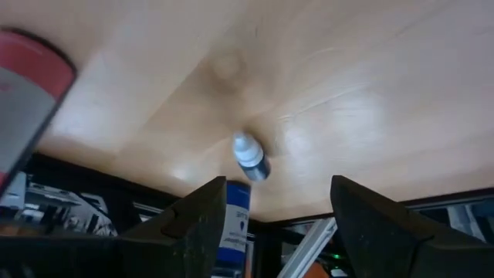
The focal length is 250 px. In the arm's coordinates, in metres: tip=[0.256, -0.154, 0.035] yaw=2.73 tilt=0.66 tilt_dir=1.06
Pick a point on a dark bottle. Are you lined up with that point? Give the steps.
Dark bottle: pixel (249, 159)
Going straight down, the gripper lands at: (274, 106)
Offset right in the image ≈ -0.012 m
Offset up in the image ≈ -0.035 m
Image right, in the arm's axes = (cos(yaw), sin(yaw)) = (cos(2.73), sin(2.73)) = (-0.916, 0.400)
Image up, in the arm's axes = (-sin(yaw), cos(yaw)) = (-0.400, -0.916)
Move = offset right × image right + offset up × image up = -0.012 × (-0.916, 0.400) + (-0.035) × (-0.400, -0.916) = (0.025, 0.027) m
New position = tip + move = (0.256, -0.154) + (0.025, 0.027) = (0.281, -0.127) m
Length of the move = √(0.025² + 0.027²) = 0.037 m
Lined up (within 0.02 m)? 0.037 ≥ 0.02, so no
